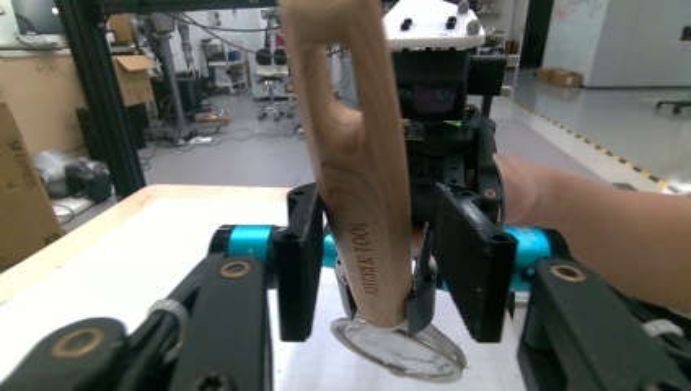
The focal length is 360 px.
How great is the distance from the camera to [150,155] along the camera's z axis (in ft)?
9.56

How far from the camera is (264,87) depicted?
14.003ft

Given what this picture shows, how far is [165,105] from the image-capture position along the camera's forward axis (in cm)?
334.5

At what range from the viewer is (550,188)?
249mm

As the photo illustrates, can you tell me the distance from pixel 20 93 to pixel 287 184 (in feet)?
6.18

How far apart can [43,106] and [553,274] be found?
330.3 centimetres

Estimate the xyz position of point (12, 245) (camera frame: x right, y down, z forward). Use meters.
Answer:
(-1.438, 0.214, 1.514)

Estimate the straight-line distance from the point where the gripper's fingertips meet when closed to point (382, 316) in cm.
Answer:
4.2

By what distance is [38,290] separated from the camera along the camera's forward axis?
0.38 m

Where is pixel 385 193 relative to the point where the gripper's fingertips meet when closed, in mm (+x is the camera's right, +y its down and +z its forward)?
(1, -8, -15)

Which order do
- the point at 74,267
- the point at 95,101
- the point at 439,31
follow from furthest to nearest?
the point at 95,101 > the point at 74,267 > the point at 439,31

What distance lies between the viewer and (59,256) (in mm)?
442

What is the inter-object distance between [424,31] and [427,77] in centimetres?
2.0

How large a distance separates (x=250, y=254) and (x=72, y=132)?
336.5cm

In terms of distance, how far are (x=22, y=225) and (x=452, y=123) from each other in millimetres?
1993

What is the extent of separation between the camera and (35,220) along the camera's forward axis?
5.140ft

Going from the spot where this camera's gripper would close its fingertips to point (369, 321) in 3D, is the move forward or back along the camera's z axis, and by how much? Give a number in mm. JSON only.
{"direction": "forward", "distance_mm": 23}

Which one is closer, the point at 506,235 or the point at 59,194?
the point at 506,235

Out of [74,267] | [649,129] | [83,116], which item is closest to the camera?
[74,267]

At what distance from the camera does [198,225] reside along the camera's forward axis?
50.7cm

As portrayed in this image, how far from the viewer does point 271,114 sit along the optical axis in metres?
4.11

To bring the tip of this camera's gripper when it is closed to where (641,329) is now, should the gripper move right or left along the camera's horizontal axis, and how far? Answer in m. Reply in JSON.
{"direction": "right", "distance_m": 0.037}

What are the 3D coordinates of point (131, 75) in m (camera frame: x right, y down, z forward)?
(-1.737, -0.970, 2.841)

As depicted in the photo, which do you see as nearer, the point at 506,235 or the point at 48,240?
the point at 506,235

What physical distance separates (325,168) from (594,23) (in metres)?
5.16

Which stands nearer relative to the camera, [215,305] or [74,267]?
[215,305]

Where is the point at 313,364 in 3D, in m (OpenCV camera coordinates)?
(-0.026, 0.139, 0.290)
